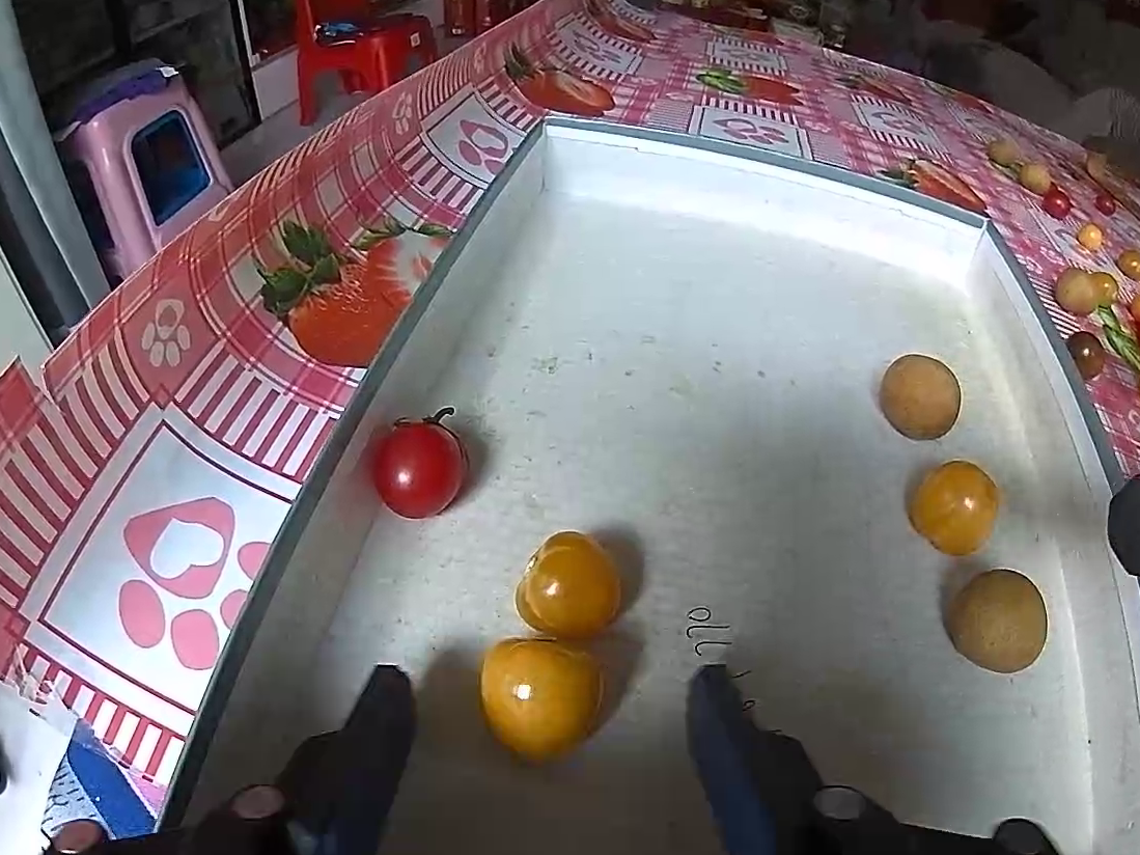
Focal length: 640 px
1. If the red tomato located at (419, 467) slides left in the image, does the sideways gap between it and the brown round fruit located at (996, 617) get smaller?
no
2. If a vertical crop line were drawn between the red tomato located at (419, 467) and the brown round fruit located at (996, 617), which side, right or left, should you keep to retain the brown round fruit located at (996, 617)?
right
